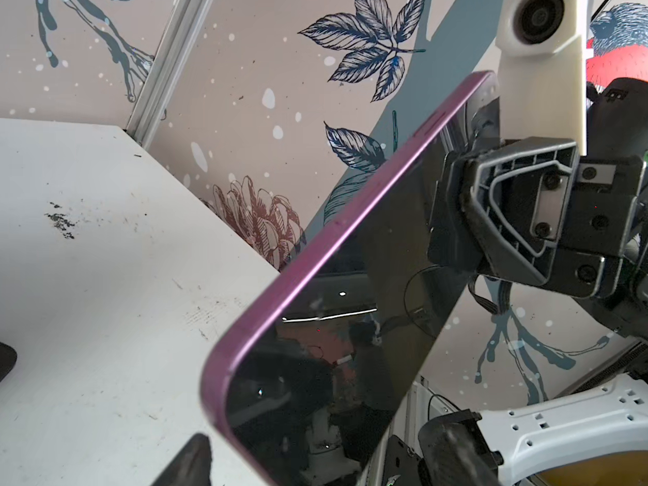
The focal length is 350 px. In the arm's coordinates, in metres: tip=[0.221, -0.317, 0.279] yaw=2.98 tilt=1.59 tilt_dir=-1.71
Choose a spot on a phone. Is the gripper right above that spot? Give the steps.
Phone: at (311, 368)
Where the gripper would land: (318, 449)
Offset right in the picture ≈ -0.018 m
Offset up in the picture ≈ -0.004 m
Picture right, in the arm's axes = (cos(yaw), sin(yaw)) = (cos(2.98), sin(2.98)) = (-0.987, 0.161)
Picture up, in the arm's axes = (-sin(yaw), cos(yaw)) = (-0.161, -0.987)
Move = offset right · picture right + offset up · picture up = -0.018 · (-0.987, 0.161) + (-0.004) · (-0.161, -0.987) = (0.018, 0.001) m
Target = tip + move = (0.221, -0.317) + (0.018, 0.001) = (0.239, -0.316) m
Distance to move = √(0.018² + 0.001²) = 0.018 m
Lined up (within 0.02 m)? 0.018 < 0.02, so yes
